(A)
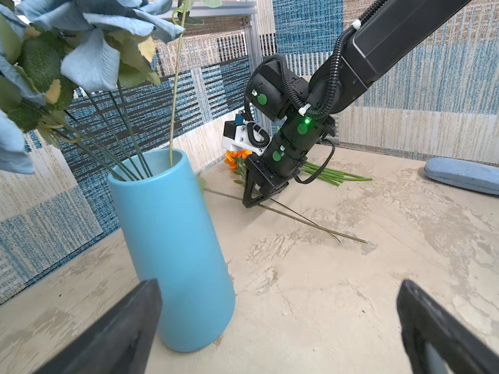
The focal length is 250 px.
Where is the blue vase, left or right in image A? left
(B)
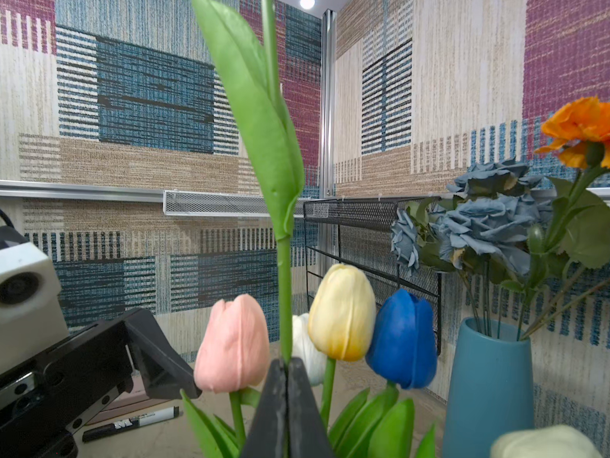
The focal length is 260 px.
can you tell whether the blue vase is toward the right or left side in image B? right
